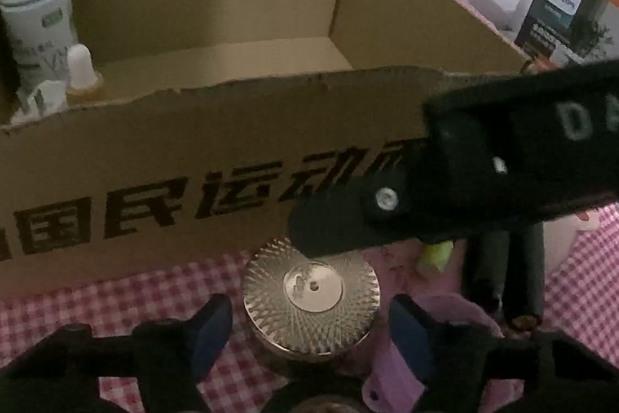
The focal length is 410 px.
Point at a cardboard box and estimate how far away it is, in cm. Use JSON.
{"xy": [236, 45], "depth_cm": 34.4}
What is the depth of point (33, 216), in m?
0.135
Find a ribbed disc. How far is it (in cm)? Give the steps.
Position in the image: (312, 308)
Edge pixels: (243, 291), (375, 314)
Size in the image = √((375 - 243)² + (314 - 291)²) = 134 px
Actual size ≈ 5.3 cm
Distance = focal length · actual size / size in the image = 410 · 5.3 / 134 = 16.2 cm
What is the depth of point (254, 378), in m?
0.177
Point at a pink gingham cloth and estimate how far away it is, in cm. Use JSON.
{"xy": [603, 298], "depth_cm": 22.8}
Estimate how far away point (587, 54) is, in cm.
83.8
